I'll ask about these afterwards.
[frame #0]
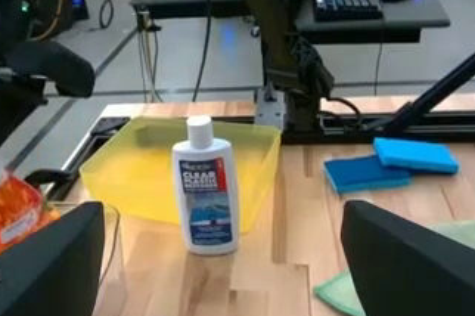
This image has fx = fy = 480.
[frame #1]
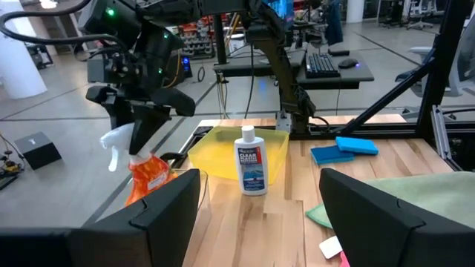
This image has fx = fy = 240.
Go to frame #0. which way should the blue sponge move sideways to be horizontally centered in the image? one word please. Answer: Left
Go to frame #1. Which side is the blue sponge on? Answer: Right
